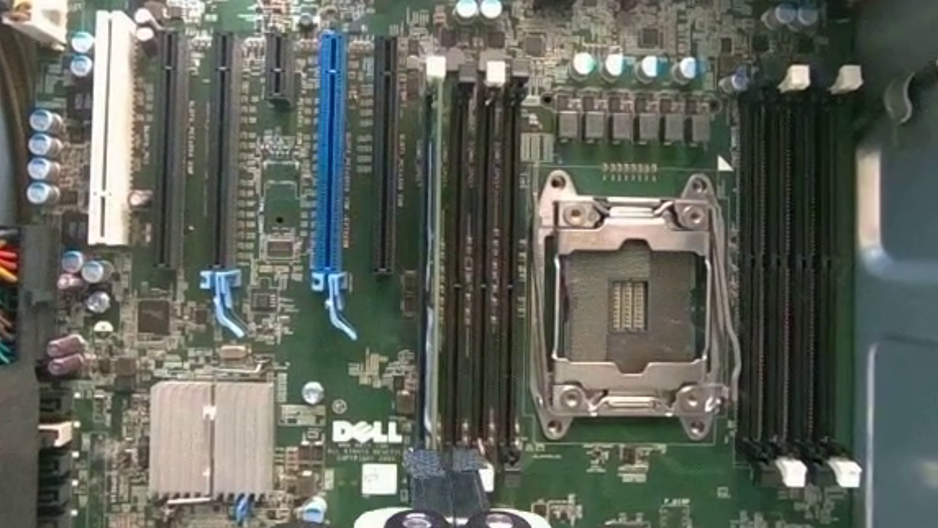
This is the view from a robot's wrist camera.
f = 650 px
If a scanner bar swept this photo starting at its right side, which would it pass over sooner, the socket or the silver heatsink? Format: JSON
Answer:
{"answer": "the socket"}
Treating the picture as a map oriented with north at the top, which is further south: the socket or the silver heatsink? Format: JSON
Answer:
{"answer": "the silver heatsink"}
In the camera view, does sliding the silver heatsink toward the socket mean moving it right or left? Format: JSON
Answer:
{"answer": "right"}
